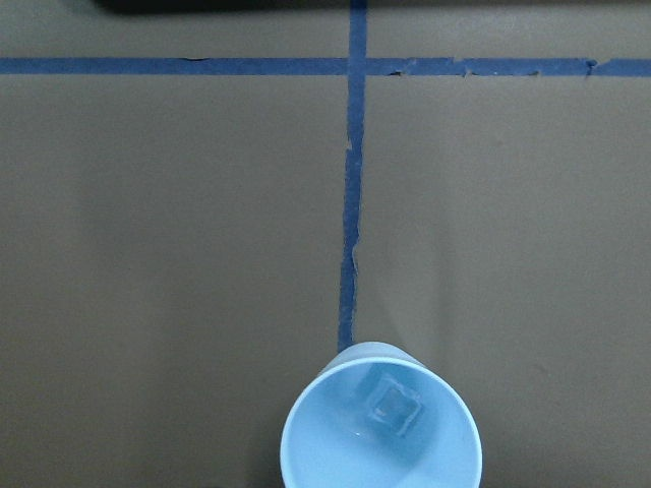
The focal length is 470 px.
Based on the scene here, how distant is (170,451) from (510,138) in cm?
26.3

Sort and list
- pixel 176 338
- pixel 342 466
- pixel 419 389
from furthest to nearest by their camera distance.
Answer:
pixel 176 338
pixel 419 389
pixel 342 466

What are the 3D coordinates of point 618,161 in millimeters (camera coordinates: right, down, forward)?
(158, -44, 254)

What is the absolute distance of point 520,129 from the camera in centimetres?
25.8

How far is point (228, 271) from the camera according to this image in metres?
0.271

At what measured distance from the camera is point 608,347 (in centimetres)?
25.4

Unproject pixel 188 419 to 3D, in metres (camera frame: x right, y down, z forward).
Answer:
(-0.080, 0.103, 0.273)

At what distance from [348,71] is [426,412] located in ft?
0.625

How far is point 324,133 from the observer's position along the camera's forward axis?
10.50 inches

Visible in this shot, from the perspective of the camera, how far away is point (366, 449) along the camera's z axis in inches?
9.88

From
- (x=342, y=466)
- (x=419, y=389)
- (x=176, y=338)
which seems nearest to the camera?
(x=342, y=466)

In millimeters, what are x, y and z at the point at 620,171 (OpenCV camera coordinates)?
(159, -38, 254)

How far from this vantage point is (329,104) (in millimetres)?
267

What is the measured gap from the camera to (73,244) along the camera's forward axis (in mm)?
279

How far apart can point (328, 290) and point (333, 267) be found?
0.013 meters

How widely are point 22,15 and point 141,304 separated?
7.44 inches

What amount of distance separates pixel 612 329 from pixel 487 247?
0.262 ft

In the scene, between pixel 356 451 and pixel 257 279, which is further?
pixel 257 279

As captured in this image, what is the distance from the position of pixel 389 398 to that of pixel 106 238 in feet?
0.614

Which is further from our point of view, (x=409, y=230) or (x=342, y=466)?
(x=409, y=230)

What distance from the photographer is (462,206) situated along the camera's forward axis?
0.854 ft

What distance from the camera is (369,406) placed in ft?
0.854

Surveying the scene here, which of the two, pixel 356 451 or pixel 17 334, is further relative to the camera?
pixel 17 334
